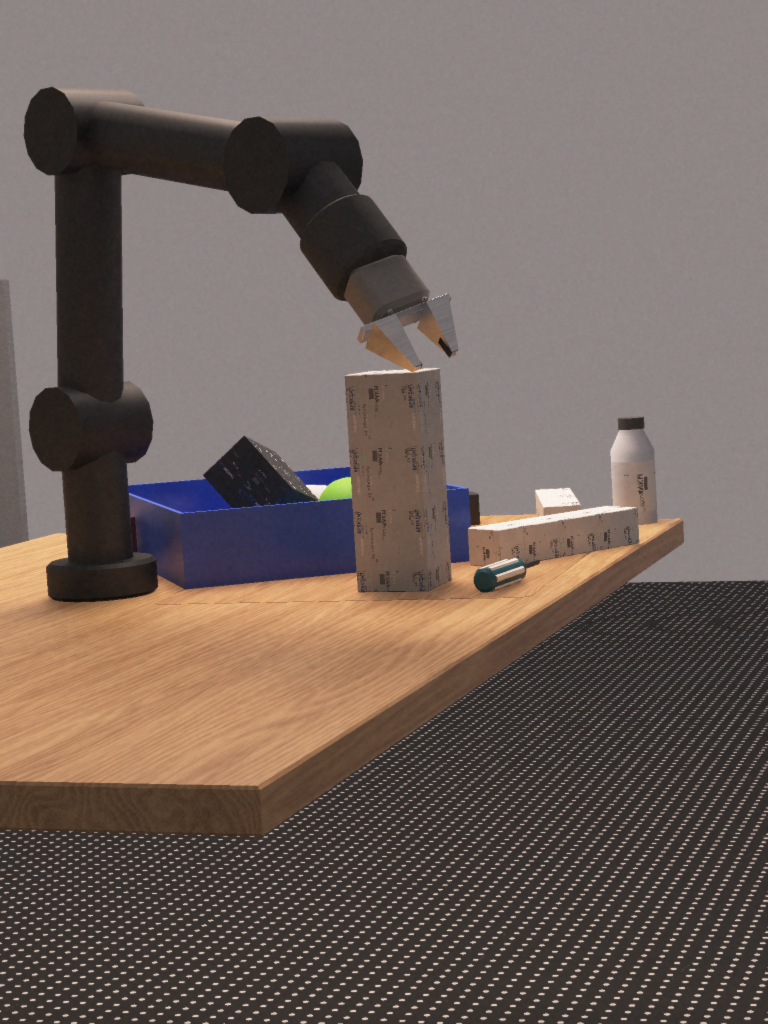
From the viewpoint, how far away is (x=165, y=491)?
244.5cm

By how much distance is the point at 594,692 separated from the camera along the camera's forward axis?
499.9cm

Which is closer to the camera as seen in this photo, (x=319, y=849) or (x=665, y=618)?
(x=319, y=849)

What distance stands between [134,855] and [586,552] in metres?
1.805

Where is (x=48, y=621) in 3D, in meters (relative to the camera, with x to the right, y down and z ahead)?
(-0.303, 0.099, 1.895)

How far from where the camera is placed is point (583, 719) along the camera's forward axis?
469.2 centimetres

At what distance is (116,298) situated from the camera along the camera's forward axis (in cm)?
200.8

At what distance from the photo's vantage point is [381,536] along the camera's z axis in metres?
1.947

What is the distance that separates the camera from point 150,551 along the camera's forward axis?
2.213 metres

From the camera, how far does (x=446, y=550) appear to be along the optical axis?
199.3 centimetres

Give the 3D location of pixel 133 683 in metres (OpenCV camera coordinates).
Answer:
(-0.185, 0.127, 1.547)

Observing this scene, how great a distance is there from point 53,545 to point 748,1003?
3.615 ft

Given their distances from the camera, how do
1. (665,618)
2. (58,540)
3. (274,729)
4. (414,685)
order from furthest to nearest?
(665,618) > (58,540) > (414,685) > (274,729)

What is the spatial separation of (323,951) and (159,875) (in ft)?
1.847

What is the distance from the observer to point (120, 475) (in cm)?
203.2

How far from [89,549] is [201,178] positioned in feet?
1.283

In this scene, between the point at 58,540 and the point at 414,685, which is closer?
the point at 414,685
